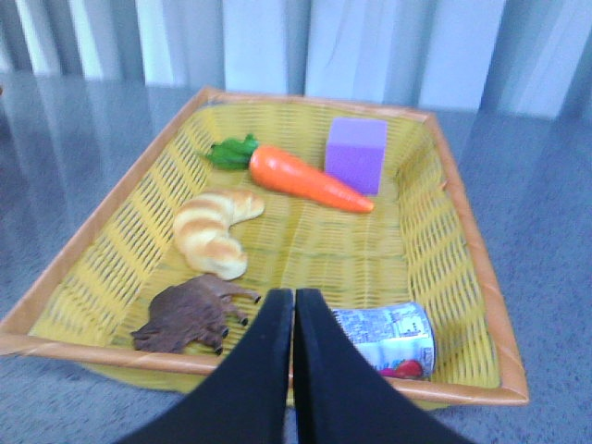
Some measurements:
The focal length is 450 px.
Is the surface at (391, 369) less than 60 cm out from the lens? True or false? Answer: true
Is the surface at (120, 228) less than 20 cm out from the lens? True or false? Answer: false
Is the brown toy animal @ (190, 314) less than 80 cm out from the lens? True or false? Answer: true
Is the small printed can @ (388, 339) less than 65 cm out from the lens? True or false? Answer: true
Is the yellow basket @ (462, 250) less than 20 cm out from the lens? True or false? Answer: false
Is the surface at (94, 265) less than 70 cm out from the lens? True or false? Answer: true
